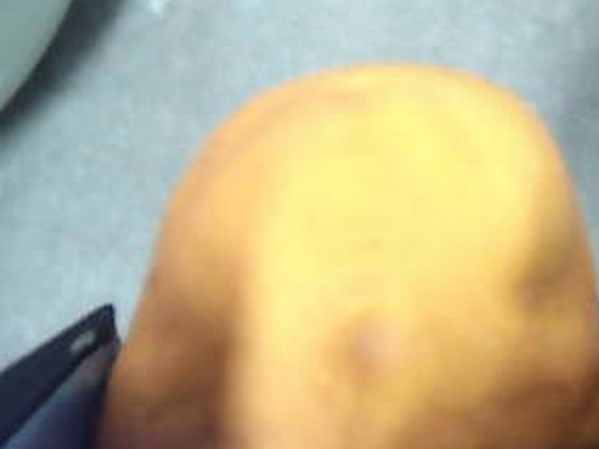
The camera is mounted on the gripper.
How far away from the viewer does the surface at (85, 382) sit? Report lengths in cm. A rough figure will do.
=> 12
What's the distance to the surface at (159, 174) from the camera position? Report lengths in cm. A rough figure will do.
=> 33
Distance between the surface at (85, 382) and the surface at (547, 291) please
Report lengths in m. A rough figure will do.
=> 0.06
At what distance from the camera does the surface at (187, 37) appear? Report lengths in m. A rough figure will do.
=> 0.33
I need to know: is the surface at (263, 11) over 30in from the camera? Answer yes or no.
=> no
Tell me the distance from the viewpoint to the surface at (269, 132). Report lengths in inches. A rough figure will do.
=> 4
